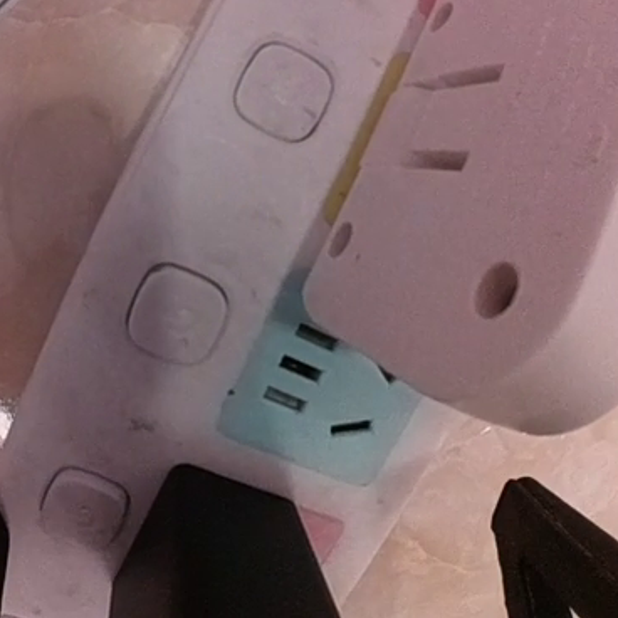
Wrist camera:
For the TCP to aim directly at the white adapter @ x=504, y=257, the required in-plane correction is 24 mm right and 61 mm up.
